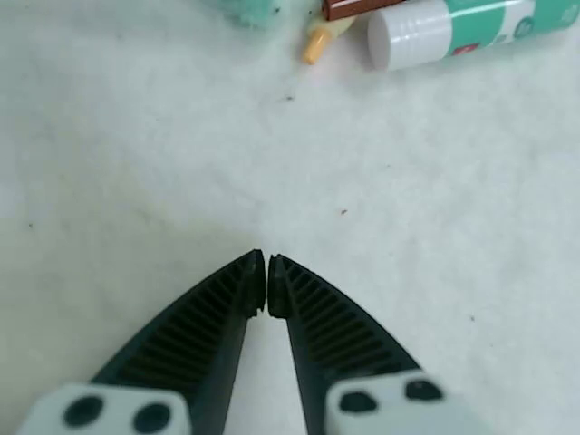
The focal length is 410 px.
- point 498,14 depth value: 7 inches
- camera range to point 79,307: 6 inches
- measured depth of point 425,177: 7 inches
